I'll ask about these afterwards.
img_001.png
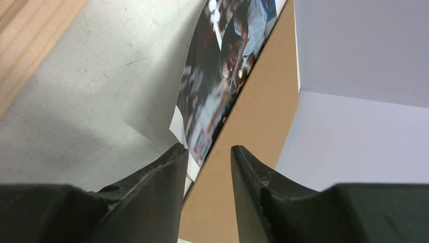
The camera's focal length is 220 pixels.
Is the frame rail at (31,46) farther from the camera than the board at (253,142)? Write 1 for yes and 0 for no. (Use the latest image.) 0
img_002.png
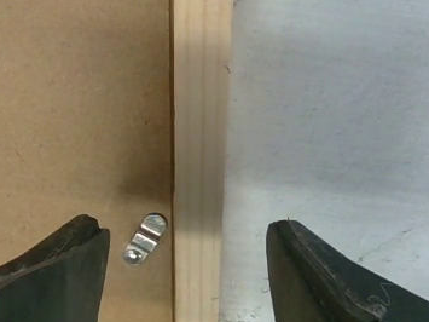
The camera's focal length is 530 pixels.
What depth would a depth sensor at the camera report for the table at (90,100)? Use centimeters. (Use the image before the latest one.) 12.4 centimetres
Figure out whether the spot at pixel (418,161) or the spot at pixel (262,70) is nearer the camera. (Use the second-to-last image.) the spot at pixel (262,70)
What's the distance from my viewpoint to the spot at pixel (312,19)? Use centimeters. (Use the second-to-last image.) 46.0 centimetres
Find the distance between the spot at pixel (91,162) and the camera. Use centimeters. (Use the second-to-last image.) 13.2 centimetres
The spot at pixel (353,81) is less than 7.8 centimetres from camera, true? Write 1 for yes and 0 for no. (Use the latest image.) 0
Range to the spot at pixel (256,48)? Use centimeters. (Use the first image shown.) 29.8 centimetres
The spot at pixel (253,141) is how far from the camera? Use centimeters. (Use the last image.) 16.7 centimetres
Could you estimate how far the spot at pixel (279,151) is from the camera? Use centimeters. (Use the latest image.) 16.9 centimetres
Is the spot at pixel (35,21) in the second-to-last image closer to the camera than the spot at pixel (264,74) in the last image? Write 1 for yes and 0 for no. 1
